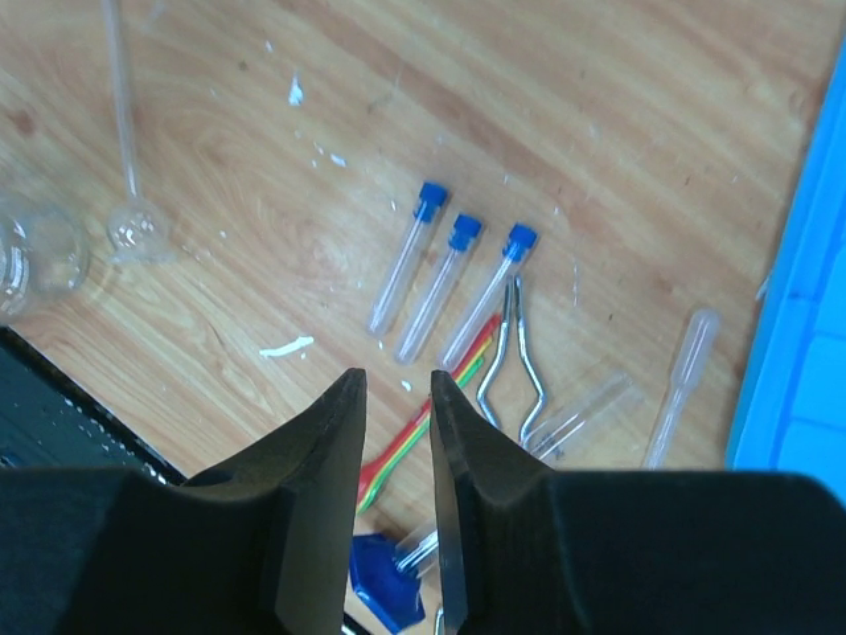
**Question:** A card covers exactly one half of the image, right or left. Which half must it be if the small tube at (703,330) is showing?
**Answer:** left

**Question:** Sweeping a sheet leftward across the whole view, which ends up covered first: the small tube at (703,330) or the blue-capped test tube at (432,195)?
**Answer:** the small tube

